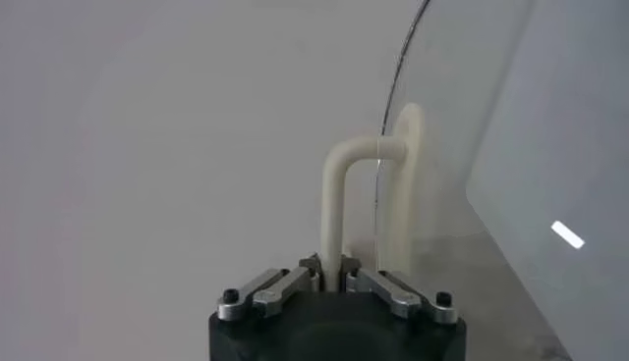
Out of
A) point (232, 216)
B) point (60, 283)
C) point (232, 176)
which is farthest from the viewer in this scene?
point (60, 283)

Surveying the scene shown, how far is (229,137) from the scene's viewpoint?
538 mm

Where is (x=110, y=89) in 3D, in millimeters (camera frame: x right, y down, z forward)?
(-319, -143, 497)

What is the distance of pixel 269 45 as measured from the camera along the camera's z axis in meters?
0.46

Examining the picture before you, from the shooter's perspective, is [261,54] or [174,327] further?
[174,327]

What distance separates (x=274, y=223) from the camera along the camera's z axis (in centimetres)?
63.9

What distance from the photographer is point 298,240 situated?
66.3cm

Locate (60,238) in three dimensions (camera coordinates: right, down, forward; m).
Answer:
(-0.514, 0.114, 0.643)

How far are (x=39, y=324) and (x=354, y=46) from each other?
88.6 cm

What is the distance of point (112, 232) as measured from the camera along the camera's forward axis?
647 millimetres

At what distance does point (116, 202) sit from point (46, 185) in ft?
0.41

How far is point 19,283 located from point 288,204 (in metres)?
0.61

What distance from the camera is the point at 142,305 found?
28.47 inches

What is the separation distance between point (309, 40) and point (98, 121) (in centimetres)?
36.6

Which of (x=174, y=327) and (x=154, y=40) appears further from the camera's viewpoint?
(x=174, y=327)

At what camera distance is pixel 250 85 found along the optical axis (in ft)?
1.60

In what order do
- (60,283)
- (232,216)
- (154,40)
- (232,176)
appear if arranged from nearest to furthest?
(154,40), (232,176), (232,216), (60,283)

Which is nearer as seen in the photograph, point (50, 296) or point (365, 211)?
point (365, 211)

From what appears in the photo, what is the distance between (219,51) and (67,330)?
726mm

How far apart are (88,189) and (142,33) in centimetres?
31.7

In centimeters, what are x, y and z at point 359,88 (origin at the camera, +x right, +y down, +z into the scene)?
(6.5, -14.1, 48.8)

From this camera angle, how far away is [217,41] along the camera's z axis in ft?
1.49

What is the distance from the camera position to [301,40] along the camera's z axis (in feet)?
1.48
